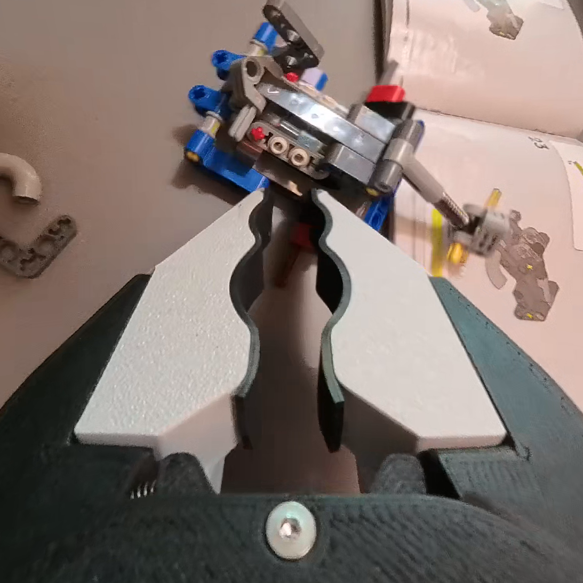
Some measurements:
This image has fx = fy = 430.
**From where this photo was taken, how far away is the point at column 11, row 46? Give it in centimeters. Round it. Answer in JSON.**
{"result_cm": 15}

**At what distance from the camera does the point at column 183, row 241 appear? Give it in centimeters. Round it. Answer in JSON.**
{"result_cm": 15}

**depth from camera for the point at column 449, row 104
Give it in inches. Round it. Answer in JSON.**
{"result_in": 7}

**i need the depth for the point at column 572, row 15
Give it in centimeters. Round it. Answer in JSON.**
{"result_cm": 20}

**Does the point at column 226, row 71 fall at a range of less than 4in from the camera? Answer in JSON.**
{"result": false}

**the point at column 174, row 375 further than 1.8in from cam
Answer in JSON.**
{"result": true}

